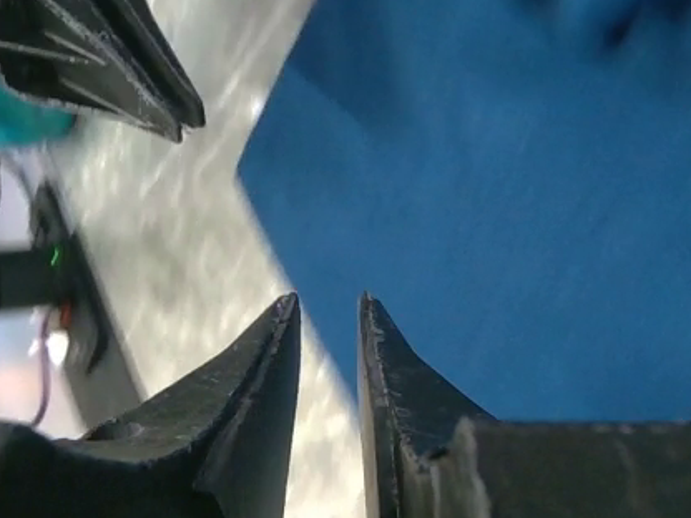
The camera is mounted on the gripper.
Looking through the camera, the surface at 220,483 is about 6.2 centimetres away.
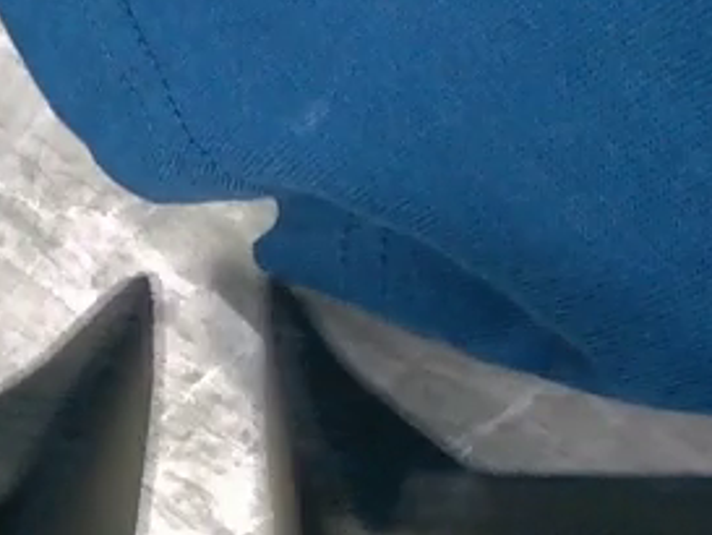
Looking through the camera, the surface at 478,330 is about 12.2 centimetres away.
